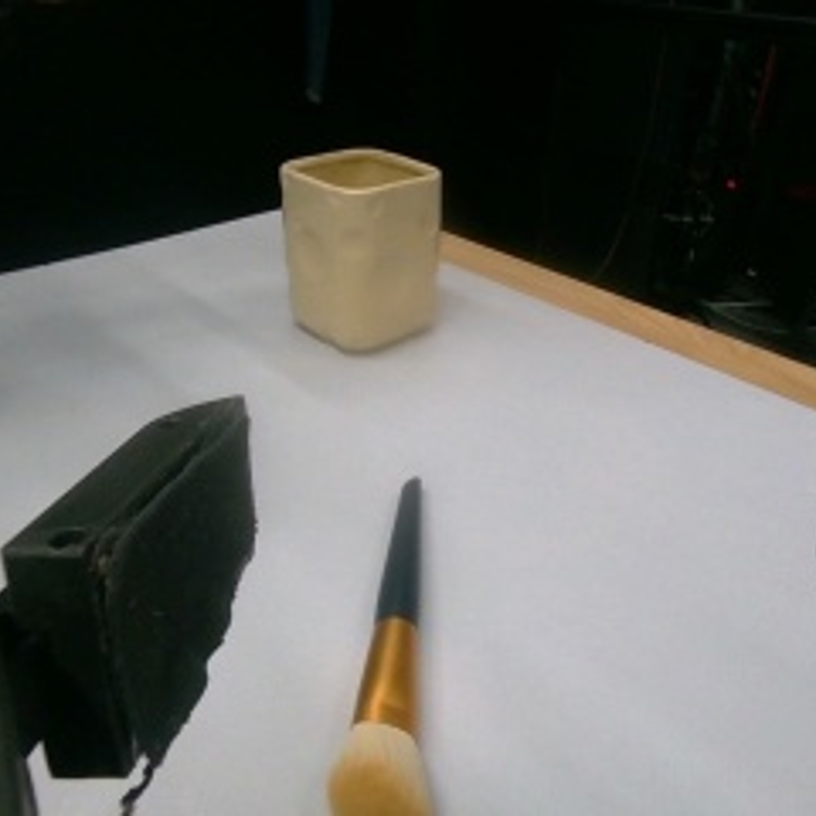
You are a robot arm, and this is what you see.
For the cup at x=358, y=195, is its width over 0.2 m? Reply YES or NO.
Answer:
NO
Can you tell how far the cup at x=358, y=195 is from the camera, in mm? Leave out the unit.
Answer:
420
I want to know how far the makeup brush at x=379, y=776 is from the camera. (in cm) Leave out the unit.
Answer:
22.0
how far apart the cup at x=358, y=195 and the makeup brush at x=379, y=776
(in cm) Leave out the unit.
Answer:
30.8
